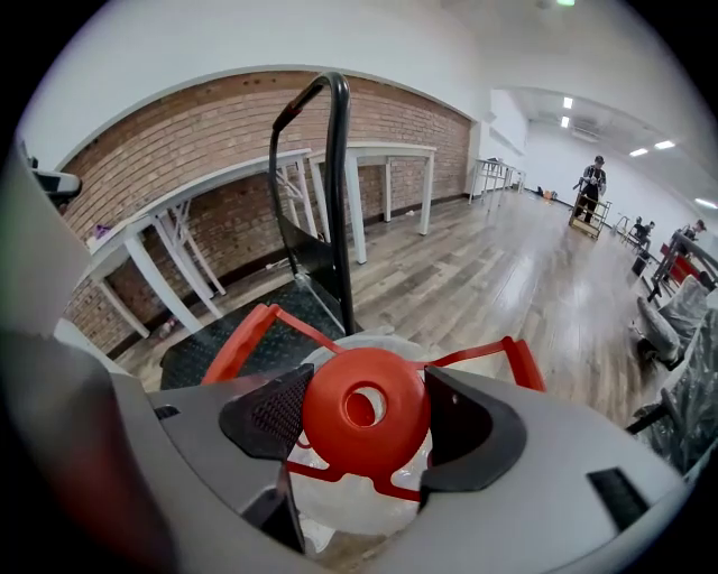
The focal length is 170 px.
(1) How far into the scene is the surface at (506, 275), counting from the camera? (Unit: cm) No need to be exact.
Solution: 100 cm
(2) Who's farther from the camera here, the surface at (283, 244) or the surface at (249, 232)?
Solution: The surface at (283, 244)
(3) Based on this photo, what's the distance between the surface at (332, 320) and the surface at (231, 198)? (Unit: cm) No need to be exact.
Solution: 111 cm
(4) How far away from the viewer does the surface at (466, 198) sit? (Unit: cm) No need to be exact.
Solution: 262 cm
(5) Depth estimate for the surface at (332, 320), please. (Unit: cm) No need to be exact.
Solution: 63 cm
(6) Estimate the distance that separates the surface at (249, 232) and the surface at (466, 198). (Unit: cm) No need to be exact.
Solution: 330 cm
